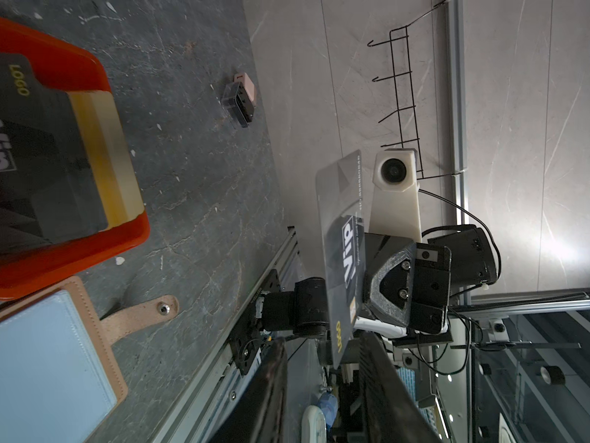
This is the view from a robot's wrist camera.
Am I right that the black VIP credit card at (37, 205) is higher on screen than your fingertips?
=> Yes
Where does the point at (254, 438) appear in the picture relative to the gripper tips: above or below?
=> Below
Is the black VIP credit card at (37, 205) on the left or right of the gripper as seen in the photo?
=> Left
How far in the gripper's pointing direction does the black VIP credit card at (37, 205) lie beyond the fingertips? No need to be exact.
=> ~0.07m
